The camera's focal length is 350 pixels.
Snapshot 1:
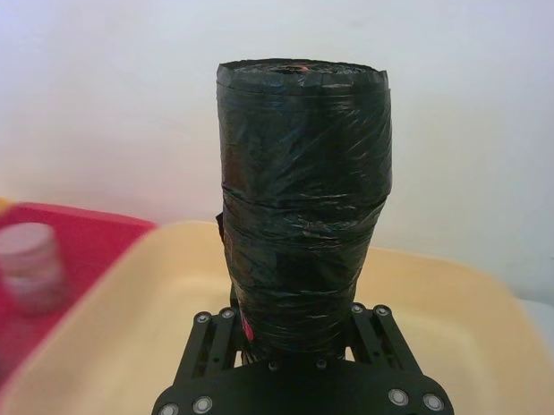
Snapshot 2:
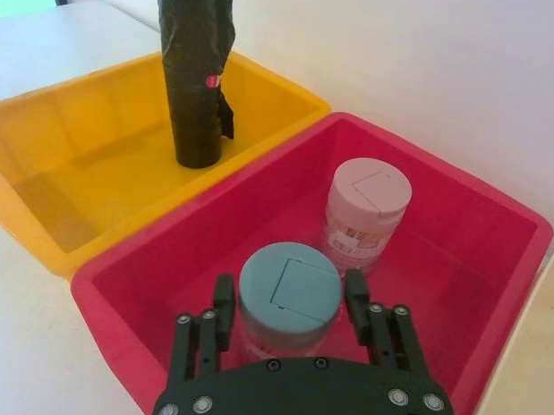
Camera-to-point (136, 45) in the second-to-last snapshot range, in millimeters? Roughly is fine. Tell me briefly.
Maybe 368 millimeters.
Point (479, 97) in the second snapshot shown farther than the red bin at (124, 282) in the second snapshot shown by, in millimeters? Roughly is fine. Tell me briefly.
Something like 91 millimeters.
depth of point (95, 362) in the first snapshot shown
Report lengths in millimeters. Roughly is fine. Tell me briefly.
Its depth is about 289 millimeters.
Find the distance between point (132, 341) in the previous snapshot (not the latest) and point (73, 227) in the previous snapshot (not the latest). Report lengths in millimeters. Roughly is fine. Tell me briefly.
It comes to 155 millimeters.
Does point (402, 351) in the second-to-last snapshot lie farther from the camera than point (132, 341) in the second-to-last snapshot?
no
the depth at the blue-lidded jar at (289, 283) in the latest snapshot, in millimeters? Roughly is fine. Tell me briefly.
166 millimeters.
